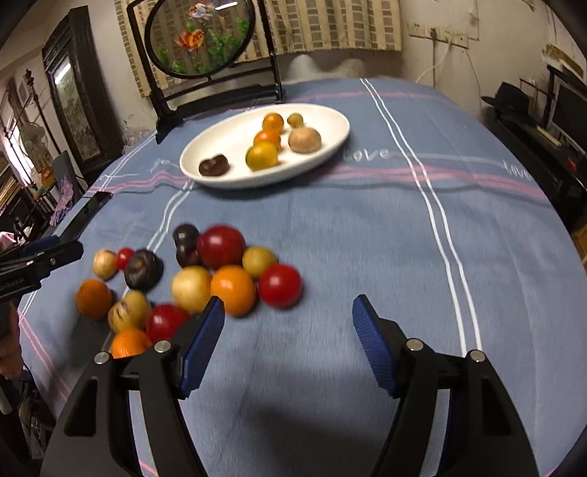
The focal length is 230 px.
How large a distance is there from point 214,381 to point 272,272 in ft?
0.300

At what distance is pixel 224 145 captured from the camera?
1.211 feet

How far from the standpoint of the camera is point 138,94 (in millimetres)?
1054

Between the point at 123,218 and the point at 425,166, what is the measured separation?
0.439 meters

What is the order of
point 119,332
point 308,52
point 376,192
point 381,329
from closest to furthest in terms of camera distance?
1. point 381,329
2. point 119,332
3. point 376,192
4. point 308,52

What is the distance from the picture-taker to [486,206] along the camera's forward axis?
0.186 m

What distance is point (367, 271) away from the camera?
17.6cm

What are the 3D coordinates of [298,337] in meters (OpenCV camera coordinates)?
(0.004, 0.068, 0.151)

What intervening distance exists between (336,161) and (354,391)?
0.834 feet

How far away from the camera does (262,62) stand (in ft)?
2.918

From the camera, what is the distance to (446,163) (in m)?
0.241

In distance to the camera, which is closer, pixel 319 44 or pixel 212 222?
pixel 212 222

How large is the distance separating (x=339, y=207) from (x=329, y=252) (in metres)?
0.056

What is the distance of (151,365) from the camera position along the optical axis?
0.058 meters

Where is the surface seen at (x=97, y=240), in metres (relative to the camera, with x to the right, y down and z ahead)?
(-0.318, 0.002, 0.278)

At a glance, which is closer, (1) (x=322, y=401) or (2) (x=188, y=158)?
(1) (x=322, y=401)

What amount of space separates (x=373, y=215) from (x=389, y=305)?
3.58 inches

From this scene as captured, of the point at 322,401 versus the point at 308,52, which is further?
the point at 308,52

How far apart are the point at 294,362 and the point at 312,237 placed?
0.110 m

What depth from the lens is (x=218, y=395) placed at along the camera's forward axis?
127mm

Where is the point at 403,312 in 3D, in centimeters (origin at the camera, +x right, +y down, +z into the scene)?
(7.9, 5.3, 14.7)

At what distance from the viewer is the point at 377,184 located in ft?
0.781

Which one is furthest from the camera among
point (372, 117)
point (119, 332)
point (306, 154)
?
point (372, 117)
